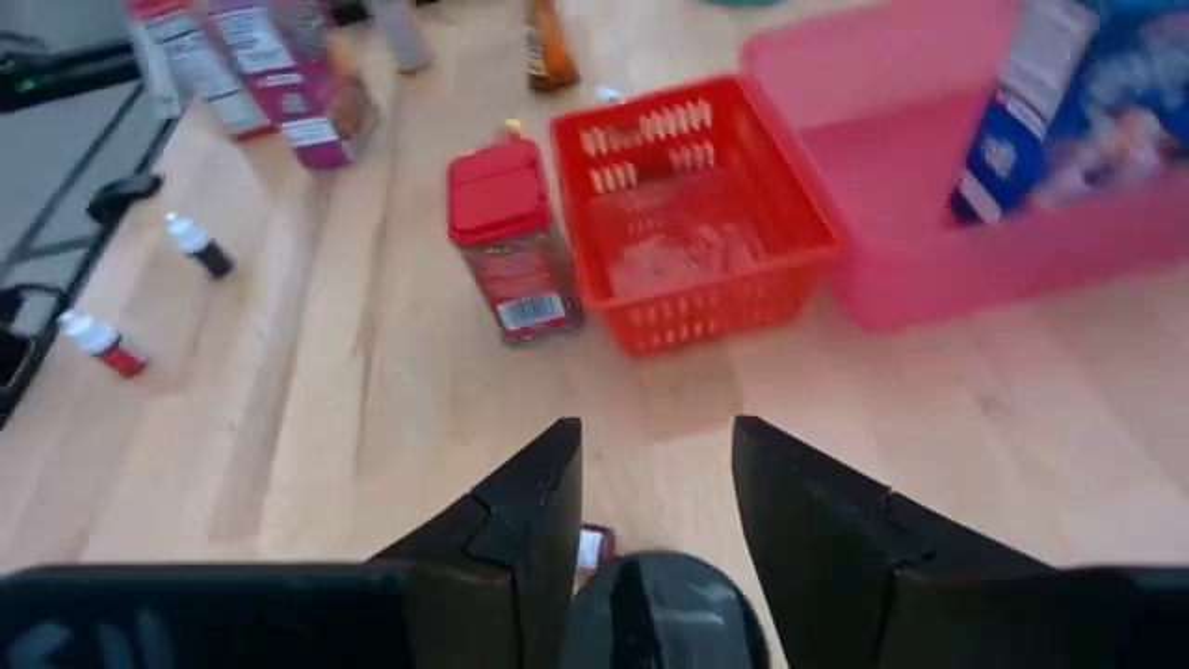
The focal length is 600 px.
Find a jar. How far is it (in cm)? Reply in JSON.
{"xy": [506, 238], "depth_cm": 26.2}
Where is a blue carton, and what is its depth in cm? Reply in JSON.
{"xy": [1084, 127], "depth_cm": 23.7}
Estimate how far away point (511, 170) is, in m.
0.281
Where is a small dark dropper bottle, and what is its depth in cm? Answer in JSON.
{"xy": [199, 248], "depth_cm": 38.9}
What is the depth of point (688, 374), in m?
0.291
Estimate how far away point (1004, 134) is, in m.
0.266
